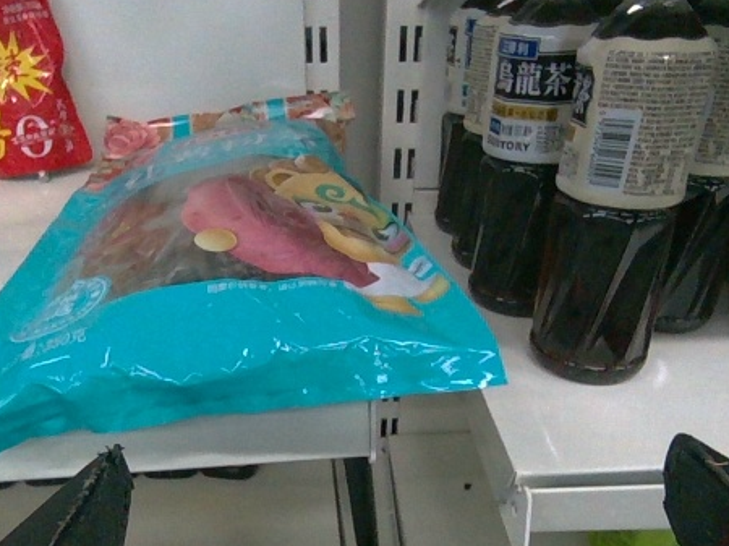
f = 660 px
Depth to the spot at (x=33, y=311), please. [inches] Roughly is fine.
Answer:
11 inches
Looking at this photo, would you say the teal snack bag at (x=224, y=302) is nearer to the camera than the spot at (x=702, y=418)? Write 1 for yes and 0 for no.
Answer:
1
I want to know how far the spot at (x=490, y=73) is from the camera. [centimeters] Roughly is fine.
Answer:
43 centimeters
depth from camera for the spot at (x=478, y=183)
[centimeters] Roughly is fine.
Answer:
45 centimeters
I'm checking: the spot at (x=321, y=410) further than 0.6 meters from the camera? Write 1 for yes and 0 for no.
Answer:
0
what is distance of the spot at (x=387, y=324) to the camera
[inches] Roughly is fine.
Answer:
10 inches
